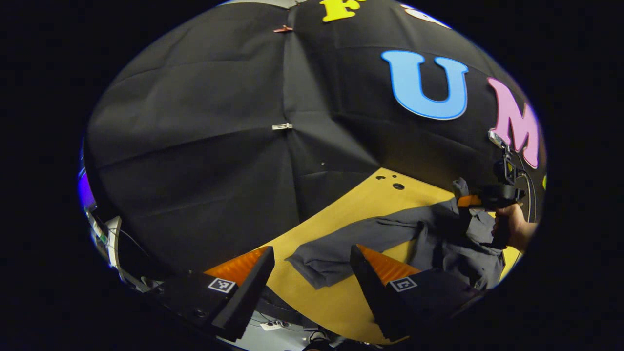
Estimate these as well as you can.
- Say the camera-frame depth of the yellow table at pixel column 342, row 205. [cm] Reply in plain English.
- The camera sees the yellow table at pixel column 342, row 205 at a depth of 50.3 centimeters.
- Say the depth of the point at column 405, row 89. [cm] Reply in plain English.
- The camera sees the point at column 405, row 89 at a depth of 42.3 centimeters.
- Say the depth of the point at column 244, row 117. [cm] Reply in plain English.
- The camera sees the point at column 244, row 117 at a depth of 57.9 centimeters.
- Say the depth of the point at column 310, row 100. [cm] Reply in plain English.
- The camera sees the point at column 310, row 100 at a depth of 70.6 centimeters.
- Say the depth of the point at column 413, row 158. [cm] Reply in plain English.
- The camera sees the point at column 413, row 158 at a depth of 59.4 centimeters.
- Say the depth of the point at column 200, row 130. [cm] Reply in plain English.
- The camera sees the point at column 200, row 130 at a depth of 47.3 centimeters.
